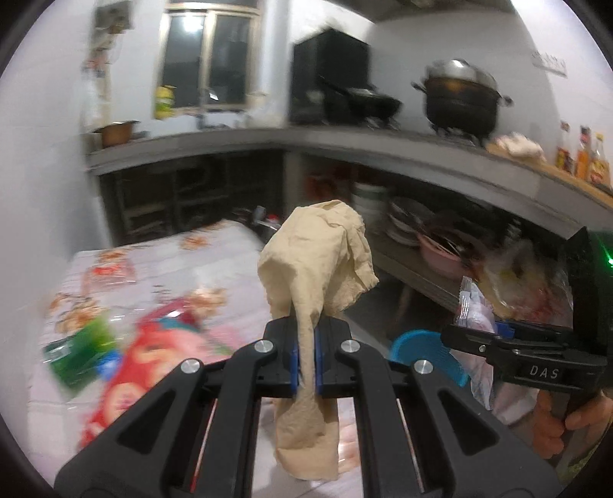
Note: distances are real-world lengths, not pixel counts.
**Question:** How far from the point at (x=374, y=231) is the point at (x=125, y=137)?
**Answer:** Approx. 49.3 in

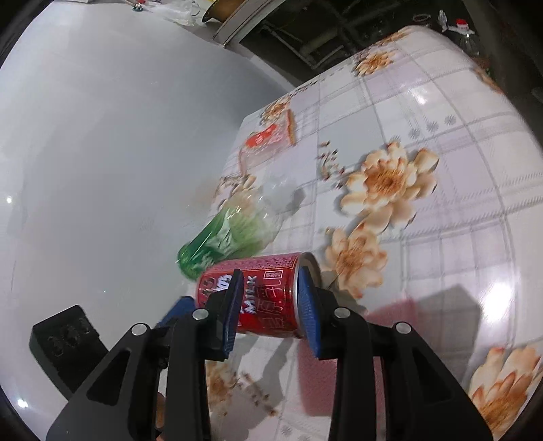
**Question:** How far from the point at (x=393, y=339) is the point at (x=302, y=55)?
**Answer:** Approx. 56.9 in

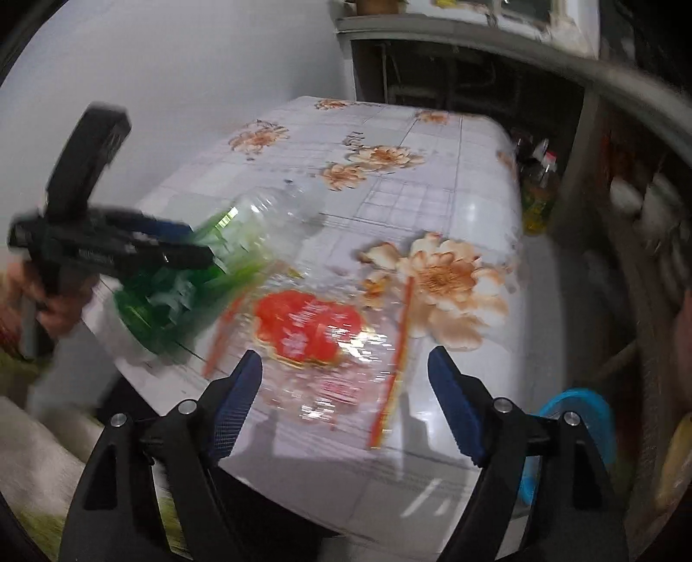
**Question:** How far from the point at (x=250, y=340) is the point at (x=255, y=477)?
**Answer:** Approx. 4.1 in

